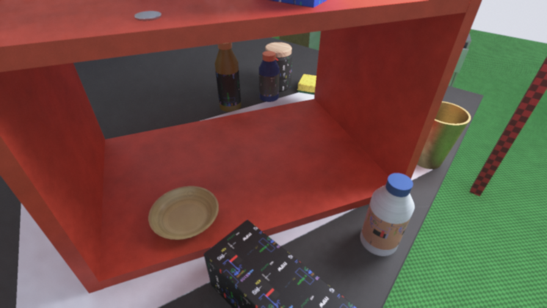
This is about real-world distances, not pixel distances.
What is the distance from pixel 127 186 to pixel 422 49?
495 mm

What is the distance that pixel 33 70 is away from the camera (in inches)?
13.83

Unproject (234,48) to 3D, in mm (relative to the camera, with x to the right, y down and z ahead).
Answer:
(-132, -352, 1050)

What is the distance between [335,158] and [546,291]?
1454 millimetres

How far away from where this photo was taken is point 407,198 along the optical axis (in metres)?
0.40

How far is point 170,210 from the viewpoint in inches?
18.98

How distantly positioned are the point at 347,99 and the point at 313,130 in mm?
93

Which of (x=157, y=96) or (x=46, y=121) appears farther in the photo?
(x=157, y=96)

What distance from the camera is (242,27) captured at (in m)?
0.27

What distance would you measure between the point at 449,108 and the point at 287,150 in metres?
0.30

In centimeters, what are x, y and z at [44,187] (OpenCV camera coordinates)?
(-22.5, 3.3, 30.9)

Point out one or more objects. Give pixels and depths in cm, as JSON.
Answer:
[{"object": "cup", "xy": [443, 134], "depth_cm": 53.1}, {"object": "bottle", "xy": [228, 78], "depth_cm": 69.1}, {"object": "coin", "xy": [148, 16], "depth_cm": 26.7}]

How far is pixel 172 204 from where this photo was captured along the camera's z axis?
489 millimetres

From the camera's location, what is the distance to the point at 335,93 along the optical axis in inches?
25.89

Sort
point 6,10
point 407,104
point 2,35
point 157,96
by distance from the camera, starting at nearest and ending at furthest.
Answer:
point 2,35
point 6,10
point 407,104
point 157,96

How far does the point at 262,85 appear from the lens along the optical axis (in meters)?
0.76

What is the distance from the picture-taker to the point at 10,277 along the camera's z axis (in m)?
0.42
